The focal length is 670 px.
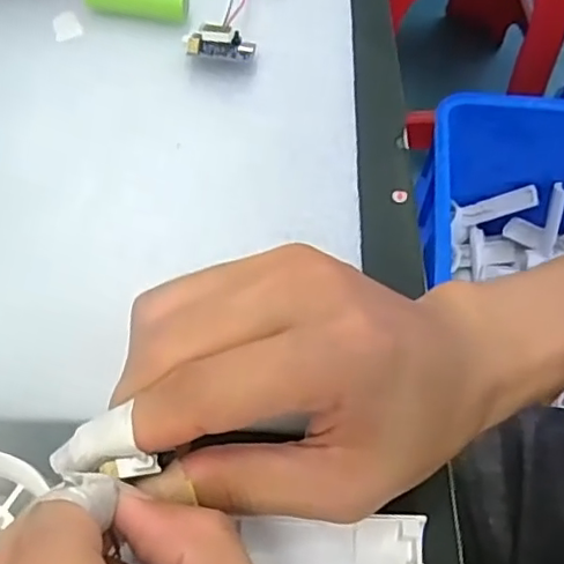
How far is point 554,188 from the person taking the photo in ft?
3.24

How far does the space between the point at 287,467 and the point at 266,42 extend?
216 mm

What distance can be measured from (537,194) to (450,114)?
0.21 meters

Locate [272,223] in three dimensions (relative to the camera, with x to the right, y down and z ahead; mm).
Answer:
(-5, -24, 279)

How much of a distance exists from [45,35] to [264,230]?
0.15 metres

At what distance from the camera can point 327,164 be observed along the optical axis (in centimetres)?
29.3

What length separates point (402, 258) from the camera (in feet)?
0.91

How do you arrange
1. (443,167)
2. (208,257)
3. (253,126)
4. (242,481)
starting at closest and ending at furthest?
(242,481)
(208,257)
(253,126)
(443,167)

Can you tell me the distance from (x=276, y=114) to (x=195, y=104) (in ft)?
0.12

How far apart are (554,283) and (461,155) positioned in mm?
739

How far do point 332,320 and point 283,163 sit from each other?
0.14 metres

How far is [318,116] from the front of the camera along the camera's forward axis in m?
0.31

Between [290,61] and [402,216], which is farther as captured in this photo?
[290,61]

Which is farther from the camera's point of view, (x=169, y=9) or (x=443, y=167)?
(x=443, y=167)

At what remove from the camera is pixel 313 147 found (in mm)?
298

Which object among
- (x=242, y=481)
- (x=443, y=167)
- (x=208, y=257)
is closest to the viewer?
(x=242, y=481)

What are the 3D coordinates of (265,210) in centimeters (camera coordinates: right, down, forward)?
(-0.7, -2.9, 28.2)

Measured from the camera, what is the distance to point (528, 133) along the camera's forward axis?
91.5 cm

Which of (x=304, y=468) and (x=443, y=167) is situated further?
(x=443, y=167)

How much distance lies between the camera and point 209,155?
0.29 metres

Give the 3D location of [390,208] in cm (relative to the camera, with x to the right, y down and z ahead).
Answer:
(4.5, -3.1, 29.1)

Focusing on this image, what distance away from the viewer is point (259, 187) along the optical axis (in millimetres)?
287

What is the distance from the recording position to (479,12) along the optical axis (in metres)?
1.44
